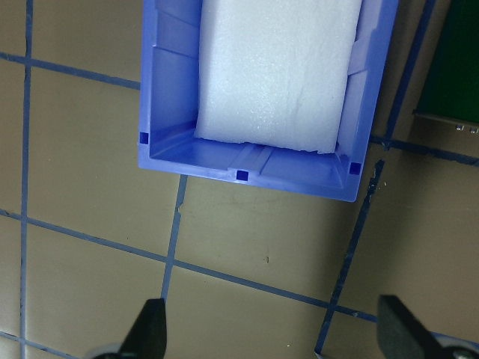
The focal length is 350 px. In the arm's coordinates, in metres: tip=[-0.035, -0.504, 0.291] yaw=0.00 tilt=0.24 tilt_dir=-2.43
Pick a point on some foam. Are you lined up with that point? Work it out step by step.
Foam: pixel (275, 56)
Going straight down, the gripper lands at: (292, 167)
Error right in the image ≈ -0.022 m
Error up in the image ≈ 0.132 m
Image right, in the arm's axes = (cos(yaw), sin(yaw)) = (cos(0.00), sin(0.00)) = (1.000, 0.000)
Image up, in the arm's axes = (-sin(yaw), cos(yaw)) = (0.000, 1.000)
Move = error right × image right + error up × image up = -0.022 × (1.000, 0.000) + 0.132 × (0.000, 1.000) = (-0.022, 0.132) m
New position = tip + move = (-0.035, -0.504) + (-0.022, 0.132) = (-0.057, -0.372) m
Distance to move = √((-0.022)² + 0.132²) = 0.134 m
Lined up (within 0.02 m)? 0.134 ≥ 0.02, so no
